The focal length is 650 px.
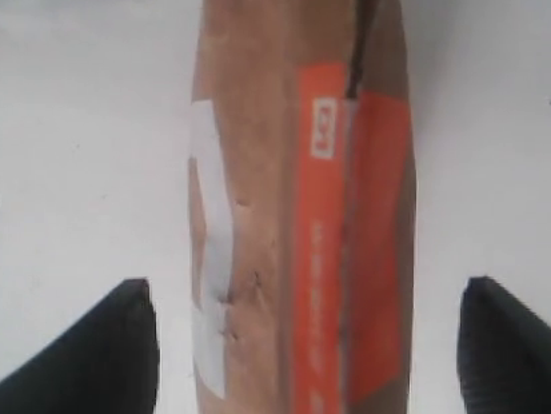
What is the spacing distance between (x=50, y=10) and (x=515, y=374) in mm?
237

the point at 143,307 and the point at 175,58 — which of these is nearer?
the point at 143,307

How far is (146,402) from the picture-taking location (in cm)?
11.5

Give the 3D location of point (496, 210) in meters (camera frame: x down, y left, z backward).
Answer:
(0.001, -0.087, -0.256)

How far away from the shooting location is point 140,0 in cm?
26.3

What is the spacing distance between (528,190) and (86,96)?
180 millimetres

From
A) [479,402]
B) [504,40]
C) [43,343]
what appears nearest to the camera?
[479,402]

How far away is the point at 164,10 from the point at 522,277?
177 millimetres

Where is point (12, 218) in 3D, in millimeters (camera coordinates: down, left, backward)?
(4, 106, -272)

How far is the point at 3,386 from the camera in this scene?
0.084 metres

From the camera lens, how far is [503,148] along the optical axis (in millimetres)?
254

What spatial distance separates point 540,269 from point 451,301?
0.119ft

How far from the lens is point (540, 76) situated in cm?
25.0

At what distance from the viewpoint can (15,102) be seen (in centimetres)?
26.9

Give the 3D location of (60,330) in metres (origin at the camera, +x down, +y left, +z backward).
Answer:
(0.049, 0.086, -0.274)

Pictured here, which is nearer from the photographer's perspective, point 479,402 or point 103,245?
point 479,402

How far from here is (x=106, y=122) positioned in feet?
0.875

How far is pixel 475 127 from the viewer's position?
254 millimetres

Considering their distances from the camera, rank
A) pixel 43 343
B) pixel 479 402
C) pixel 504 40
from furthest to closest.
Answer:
pixel 43 343 > pixel 504 40 > pixel 479 402

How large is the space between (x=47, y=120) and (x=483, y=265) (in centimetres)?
18.3

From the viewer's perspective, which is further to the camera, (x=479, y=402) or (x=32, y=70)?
(x=32, y=70)

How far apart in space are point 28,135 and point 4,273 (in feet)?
0.184

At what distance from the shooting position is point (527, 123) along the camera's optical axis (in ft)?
0.827
